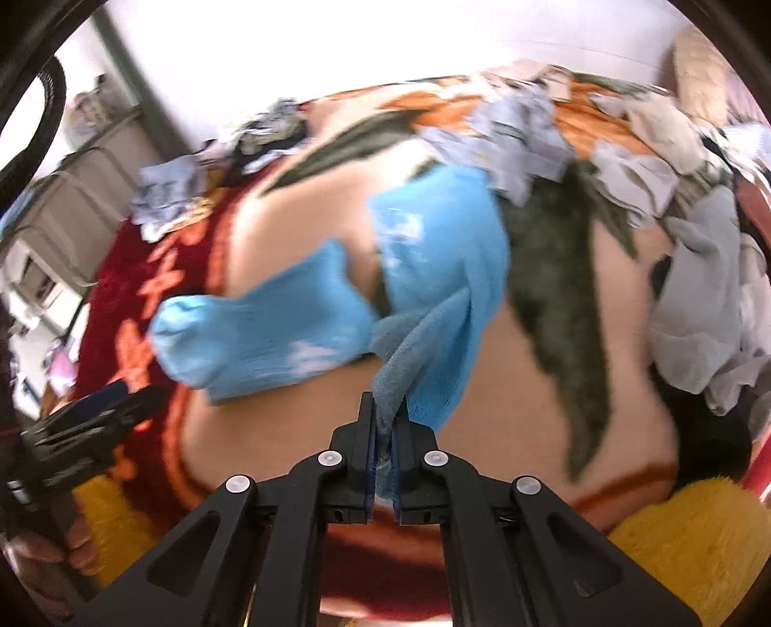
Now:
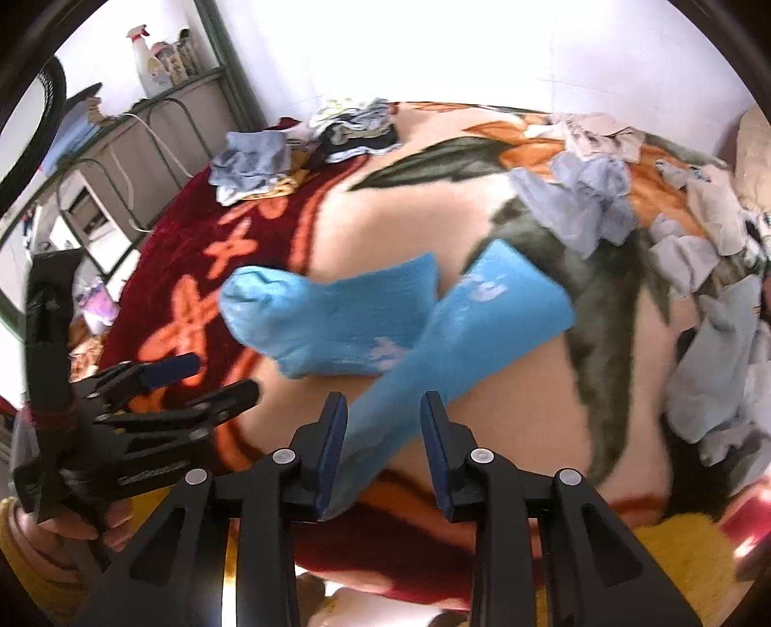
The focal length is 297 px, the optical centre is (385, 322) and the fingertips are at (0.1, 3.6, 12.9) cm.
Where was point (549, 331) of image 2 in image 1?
[486, 293]
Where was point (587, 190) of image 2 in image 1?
[502, 128]
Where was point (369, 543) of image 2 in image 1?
[331, 569]
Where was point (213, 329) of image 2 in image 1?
[153, 369]
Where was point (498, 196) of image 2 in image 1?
[409, 162]
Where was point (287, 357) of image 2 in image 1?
[213, 383]
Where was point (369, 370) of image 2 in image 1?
[289, 380]
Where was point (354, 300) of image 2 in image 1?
[266, 308]
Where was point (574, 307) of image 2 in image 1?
[512, 259]
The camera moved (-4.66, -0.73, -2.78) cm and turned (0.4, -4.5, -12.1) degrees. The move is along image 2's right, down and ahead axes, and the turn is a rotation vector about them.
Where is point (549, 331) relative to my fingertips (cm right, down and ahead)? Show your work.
Same point in image 1: (486, 293)
Lens distortion: too large to triangulate
Estimated depth ≈ 20.0 cm
Right of the camera ≈ 12.4 cm
Down from the camera ≈ 0.6 cm
From the fingertips = (right, down, depth) - fingertips = (12.4, 0.6, 20.0) - (0.1, 3.6, 12.9) = (12.3, -3.0, 7.1) cm
Between the fingers? no
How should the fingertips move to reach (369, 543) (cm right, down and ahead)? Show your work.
Same point in image 1: (331, 569)
Lens distortion: too large to triangulate
Estimated depth ≈ 17.3 cm
Right of the camera ≈ -1.2 cm
Down from the camera ≈ 16.1 cm
From the fingertips = (right, down, depth) - fingertips = (-1.2, 16.1, 17.3) - (0.1, 3.6, 12.9) = (-1.3, 12.5, 4.4) cm
Between the fingers? no
